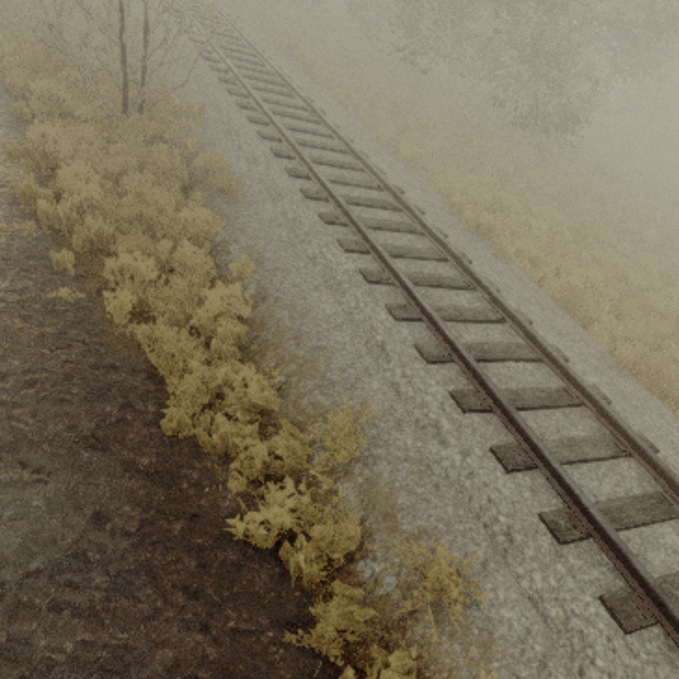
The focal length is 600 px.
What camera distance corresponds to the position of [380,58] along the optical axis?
29.4 meters

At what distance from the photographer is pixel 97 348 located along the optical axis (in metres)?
7.51

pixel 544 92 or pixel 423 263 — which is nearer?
pixel 423 263

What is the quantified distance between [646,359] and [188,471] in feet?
25.6

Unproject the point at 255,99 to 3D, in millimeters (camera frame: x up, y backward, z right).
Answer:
(5467, -15432, -1835)

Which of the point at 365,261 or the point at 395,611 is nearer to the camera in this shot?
the point at 395,611

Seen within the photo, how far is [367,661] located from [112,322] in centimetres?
536

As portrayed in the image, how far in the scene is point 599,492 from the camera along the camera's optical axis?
20.1ft

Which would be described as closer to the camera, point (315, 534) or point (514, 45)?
point (315, 534)

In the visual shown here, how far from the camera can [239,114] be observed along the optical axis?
1471 centimetres

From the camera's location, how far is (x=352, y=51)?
2954cm

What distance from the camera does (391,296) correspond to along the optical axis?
8.93 metres

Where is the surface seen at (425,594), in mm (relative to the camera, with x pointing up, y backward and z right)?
(-2189, -4791, 731)

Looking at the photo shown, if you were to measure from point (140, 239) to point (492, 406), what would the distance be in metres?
5.24

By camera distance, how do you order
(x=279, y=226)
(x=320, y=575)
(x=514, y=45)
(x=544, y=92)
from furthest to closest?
(x=514, y=45), (x=544, y=92), (x=279, y=226), (x=320, y=575)

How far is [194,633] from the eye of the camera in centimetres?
466

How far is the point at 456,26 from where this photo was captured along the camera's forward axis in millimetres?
23855

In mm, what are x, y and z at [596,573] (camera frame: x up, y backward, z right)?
(-2193, -5083, 2410)

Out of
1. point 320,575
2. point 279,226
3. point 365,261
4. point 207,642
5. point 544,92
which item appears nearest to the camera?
point 207,642

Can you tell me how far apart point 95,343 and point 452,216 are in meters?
8.30

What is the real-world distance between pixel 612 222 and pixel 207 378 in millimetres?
14249

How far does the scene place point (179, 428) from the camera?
6595 mm

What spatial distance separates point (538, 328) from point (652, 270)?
7.17 metres
